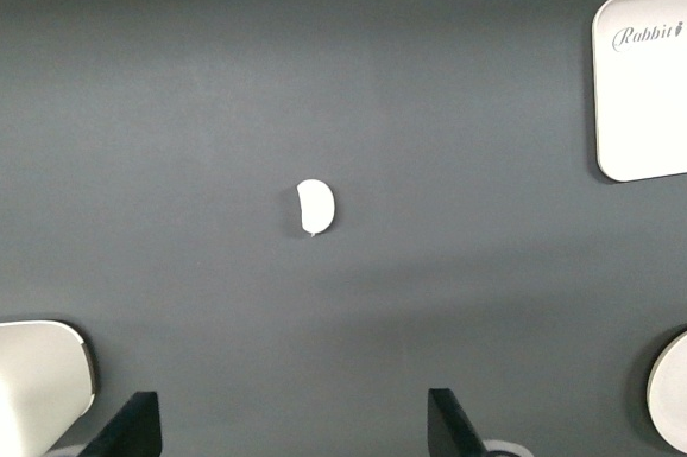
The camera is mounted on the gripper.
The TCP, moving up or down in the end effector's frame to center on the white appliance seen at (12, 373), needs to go 8.8 cm down.
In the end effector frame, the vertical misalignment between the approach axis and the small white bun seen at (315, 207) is 7.4 cm up.
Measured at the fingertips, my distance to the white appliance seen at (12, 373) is 41.8 cm.
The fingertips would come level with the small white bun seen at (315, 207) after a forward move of 39.0 cm.
